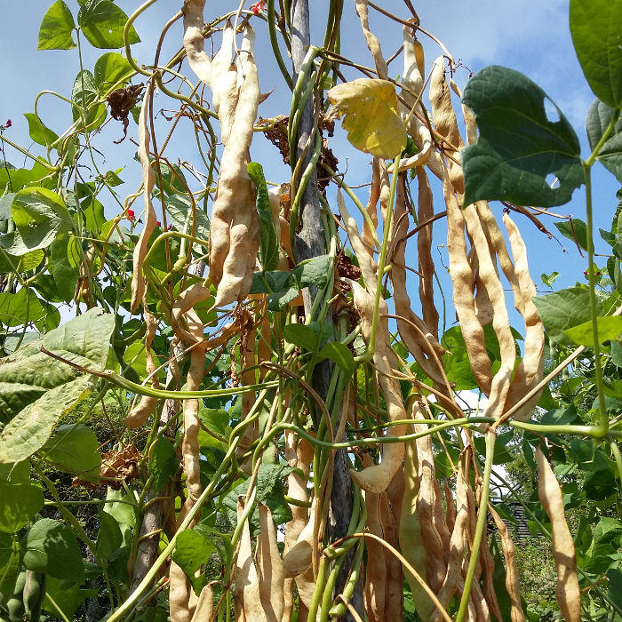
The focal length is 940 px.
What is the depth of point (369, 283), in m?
0.755
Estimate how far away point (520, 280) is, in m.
0.756
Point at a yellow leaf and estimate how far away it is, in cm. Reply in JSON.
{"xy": [370, 115], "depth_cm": 72.8}
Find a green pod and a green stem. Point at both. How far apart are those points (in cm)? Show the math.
Green pod: pixel (34, 594), depth: about 87.1 cm
Green stem: pixel (383, 253), depth: about 70.0 cm
Offset in the image plane: about 43.5 cm
Depth offset = 87.1 - 70.0 = 17.1 cm
Total distance = sqrt(offset in the image plane^2 + depth offset^2) = sqrt(43.5^2 + 17.1^2) = 46.7 cm
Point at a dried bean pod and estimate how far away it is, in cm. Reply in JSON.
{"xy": [146, 203], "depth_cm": 72.2}
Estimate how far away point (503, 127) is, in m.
0.544
